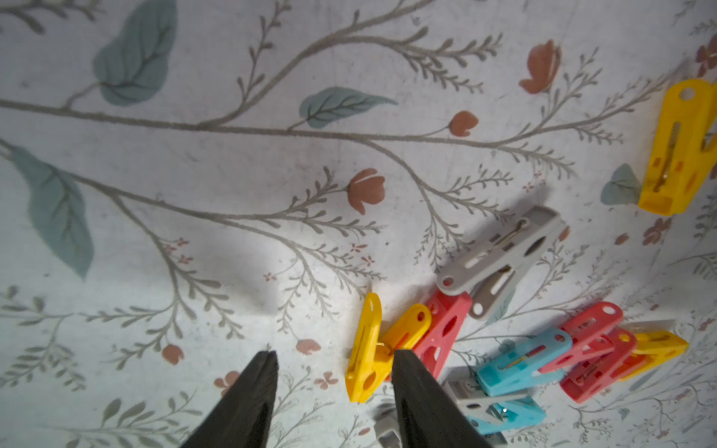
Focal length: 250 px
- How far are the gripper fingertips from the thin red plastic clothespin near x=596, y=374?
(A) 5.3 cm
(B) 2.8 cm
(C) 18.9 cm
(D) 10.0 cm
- (C)
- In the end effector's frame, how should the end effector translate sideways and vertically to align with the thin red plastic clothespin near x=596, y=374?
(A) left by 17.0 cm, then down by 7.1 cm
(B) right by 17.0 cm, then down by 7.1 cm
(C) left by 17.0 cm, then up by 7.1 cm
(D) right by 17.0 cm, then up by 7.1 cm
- (B)
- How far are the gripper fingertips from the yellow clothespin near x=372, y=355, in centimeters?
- 2.2 cm.
